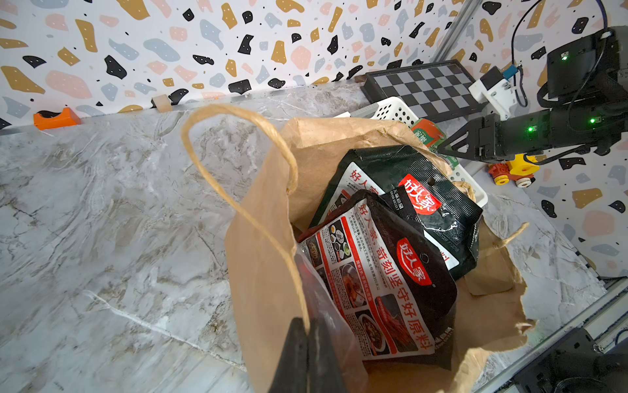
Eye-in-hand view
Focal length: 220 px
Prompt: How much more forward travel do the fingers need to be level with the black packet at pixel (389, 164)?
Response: 0.176 metres.

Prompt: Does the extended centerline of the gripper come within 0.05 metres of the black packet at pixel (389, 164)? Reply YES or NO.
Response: NO.

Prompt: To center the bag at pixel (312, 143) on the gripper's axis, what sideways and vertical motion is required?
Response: Right by 0.002 metres, up by 0.043 metres.

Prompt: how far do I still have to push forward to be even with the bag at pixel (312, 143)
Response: 0.141 metres.

